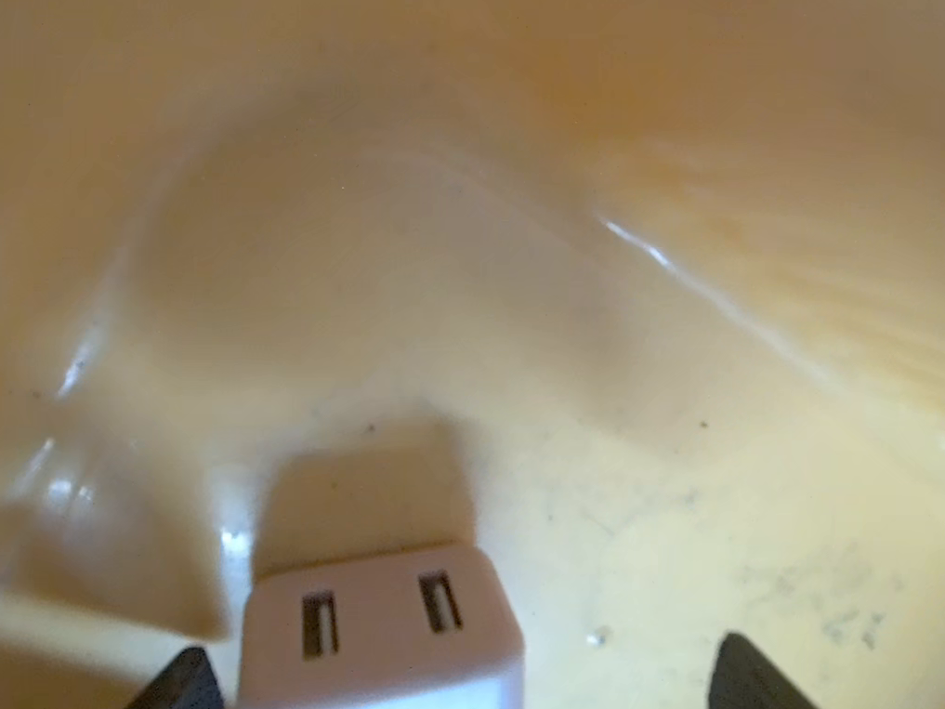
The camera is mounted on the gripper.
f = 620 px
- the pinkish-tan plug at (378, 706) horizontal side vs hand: Left
